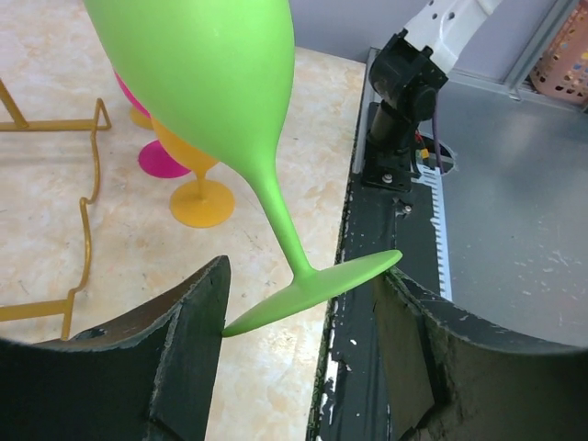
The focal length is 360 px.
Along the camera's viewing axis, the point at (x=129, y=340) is 2.7 in out.
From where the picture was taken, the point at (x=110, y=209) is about 15.8 in away.
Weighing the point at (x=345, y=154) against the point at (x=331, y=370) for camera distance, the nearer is the point at (x=331, y=370).
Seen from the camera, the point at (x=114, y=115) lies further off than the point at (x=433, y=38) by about 3.9 in.
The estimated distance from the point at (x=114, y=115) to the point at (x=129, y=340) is 20.3 in.
